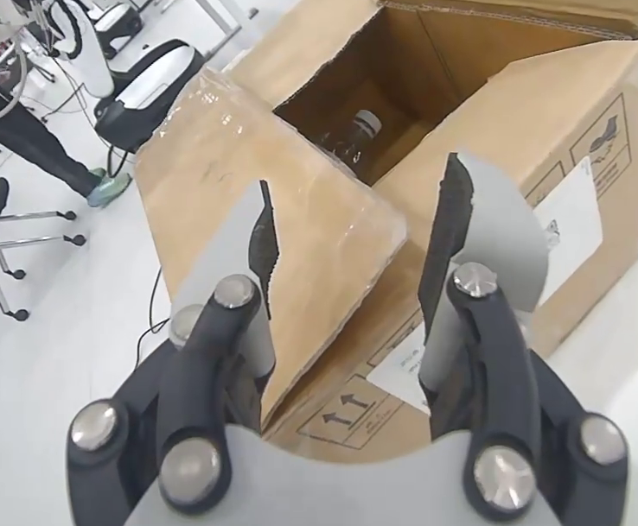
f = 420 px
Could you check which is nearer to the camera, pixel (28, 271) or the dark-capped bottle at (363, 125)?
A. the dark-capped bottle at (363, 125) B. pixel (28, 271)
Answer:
A.
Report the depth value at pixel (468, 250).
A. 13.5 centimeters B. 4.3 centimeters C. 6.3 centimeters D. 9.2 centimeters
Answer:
D.
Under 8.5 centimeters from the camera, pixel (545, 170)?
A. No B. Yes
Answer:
A.
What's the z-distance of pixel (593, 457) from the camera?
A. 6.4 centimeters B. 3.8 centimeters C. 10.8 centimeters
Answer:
A.
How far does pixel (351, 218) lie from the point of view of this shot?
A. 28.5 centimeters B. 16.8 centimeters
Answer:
B.
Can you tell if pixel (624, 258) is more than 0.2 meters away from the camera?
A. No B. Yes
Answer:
B.
